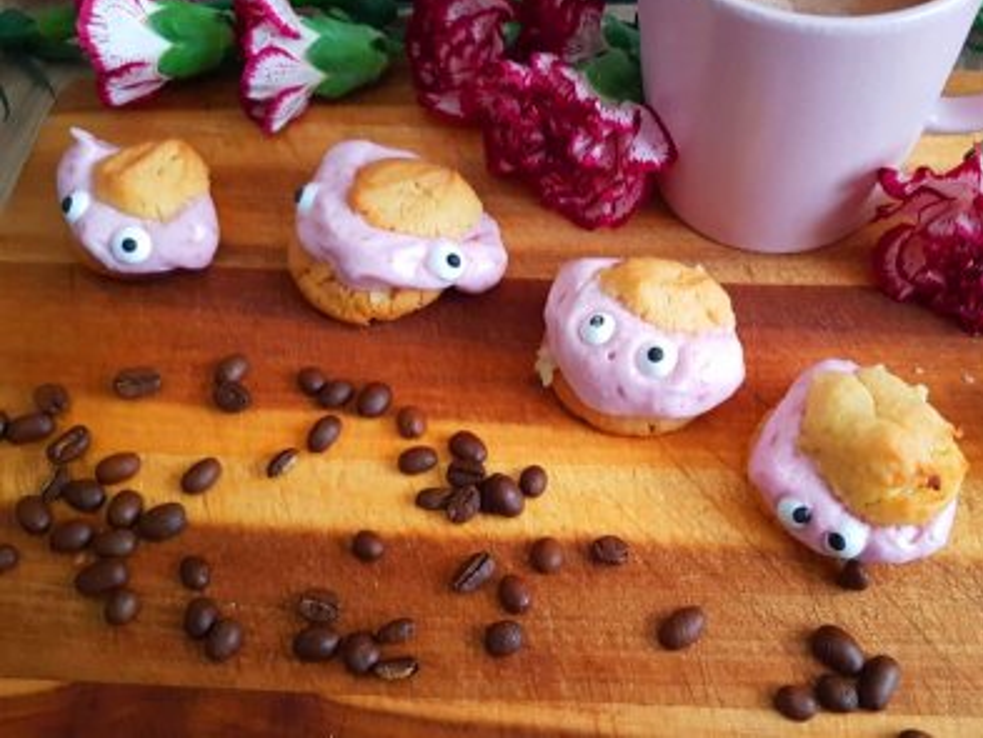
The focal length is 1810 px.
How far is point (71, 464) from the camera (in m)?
0.466
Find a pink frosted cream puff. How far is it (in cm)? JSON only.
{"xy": [388, 236], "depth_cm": 47.7}
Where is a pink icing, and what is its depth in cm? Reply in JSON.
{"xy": [386, 246], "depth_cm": 47.6}
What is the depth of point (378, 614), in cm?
44.7
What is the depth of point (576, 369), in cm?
46.4
